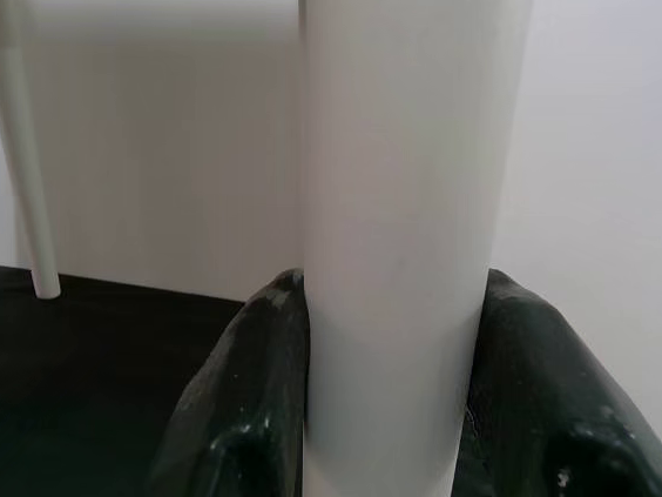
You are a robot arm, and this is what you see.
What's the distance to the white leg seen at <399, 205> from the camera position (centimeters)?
6.8 cm
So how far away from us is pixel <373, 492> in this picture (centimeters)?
8.5 cm
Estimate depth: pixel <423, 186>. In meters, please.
0.067 m
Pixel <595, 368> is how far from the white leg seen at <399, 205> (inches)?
1.4 in
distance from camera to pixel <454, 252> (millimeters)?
72 mm
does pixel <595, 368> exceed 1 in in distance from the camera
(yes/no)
yes
